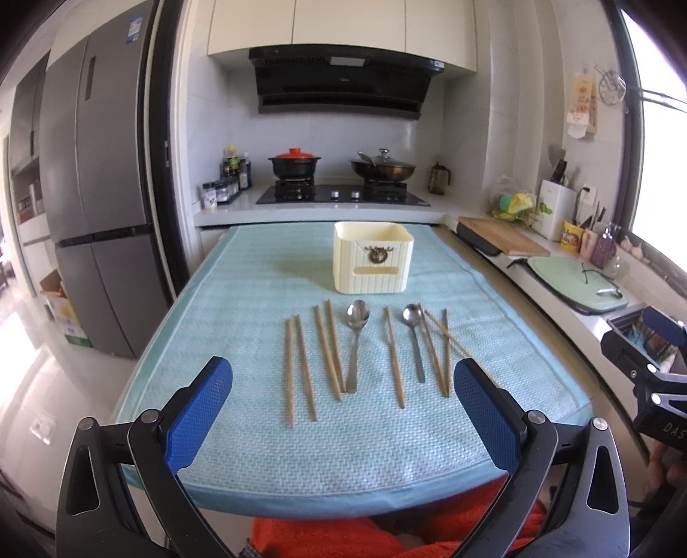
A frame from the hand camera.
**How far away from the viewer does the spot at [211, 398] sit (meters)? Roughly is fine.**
About 0.09 meters.

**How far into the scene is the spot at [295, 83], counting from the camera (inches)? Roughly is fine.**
About 40 inches.

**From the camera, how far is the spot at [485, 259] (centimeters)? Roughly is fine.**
About 79 centimeters.

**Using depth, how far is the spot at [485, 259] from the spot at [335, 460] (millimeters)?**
About 777 millimeters.

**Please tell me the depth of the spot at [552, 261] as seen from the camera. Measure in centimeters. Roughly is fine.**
About 62 centimeters.

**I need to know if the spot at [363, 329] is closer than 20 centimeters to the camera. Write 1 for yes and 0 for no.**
0

